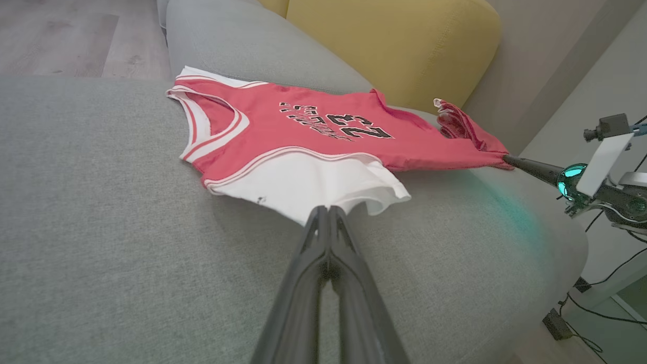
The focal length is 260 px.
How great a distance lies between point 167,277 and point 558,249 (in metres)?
0.500

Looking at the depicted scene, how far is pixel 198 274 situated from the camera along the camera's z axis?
167mm

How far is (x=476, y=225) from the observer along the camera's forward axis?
0.322 metres

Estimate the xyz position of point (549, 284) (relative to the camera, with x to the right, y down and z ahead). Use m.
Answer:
(0.289, 0.131, 0.308)

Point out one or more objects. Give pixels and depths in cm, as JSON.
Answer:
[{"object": "yellow cushion", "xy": [389, 40], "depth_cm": 85.2}]

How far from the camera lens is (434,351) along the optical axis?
193 millimetres

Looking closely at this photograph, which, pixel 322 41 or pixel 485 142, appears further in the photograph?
pixel 322 41

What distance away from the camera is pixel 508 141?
891mm

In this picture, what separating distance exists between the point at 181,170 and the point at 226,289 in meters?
0.118

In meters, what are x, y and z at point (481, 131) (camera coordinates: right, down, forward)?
(0.313, -0.100, 0.503)

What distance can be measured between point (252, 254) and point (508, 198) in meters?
0.426

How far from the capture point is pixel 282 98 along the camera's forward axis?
40.9 cm

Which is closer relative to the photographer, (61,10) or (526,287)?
(526,287)

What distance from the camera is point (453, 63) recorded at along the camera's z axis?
0.770m

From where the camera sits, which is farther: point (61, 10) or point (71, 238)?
point (61, 10)

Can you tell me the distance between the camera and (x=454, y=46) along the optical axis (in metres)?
0.732

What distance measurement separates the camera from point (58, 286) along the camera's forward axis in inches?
5.33

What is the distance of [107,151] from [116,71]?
121.7 centimetres
